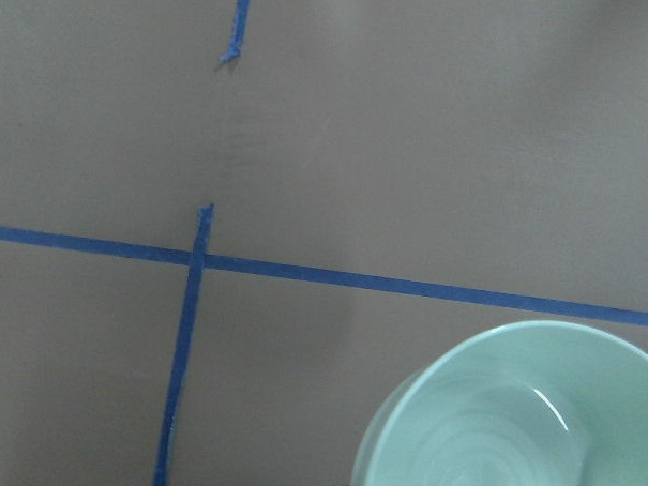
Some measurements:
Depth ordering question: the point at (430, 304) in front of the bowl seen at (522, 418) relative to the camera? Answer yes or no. no
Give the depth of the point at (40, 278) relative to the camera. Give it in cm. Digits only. 33.2
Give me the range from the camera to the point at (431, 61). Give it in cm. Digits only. 39.0
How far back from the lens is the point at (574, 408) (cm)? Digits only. 20.8
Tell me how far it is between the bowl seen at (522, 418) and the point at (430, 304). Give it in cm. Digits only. 13.6
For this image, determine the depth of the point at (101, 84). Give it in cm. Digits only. 36.9
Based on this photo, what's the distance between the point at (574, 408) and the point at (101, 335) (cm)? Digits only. 27.8
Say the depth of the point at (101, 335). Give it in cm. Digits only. 32.6
